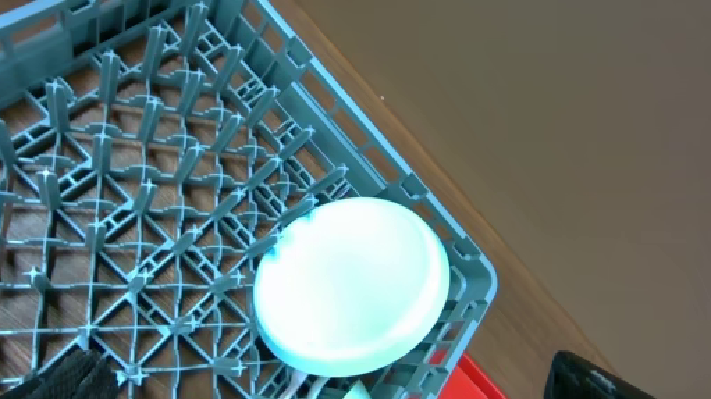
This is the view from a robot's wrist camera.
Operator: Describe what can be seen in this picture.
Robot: A blue-grey plastic dish rack with rows of pegs sits on a wooden surface, with a bright white round dish in one corner, something red beneath that corner, and dark gripper tips at the bottom edge.
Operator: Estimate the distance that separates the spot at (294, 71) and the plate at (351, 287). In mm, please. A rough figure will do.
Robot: 251 millimeters
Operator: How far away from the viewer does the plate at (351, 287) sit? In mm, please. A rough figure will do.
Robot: 380 millimeters
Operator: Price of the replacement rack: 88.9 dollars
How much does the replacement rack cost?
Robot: The replacement rack costs 88.9 dollars.
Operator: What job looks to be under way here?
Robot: It looks like dishes are being loaded into or taken out of a dish rack.
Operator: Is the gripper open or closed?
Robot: The gripper is open, with its two dark tips far apart.
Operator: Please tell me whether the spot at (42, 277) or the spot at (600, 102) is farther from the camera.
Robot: The spot at (600, 102)
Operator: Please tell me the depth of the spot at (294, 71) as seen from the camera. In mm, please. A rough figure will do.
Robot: 495 millimeters
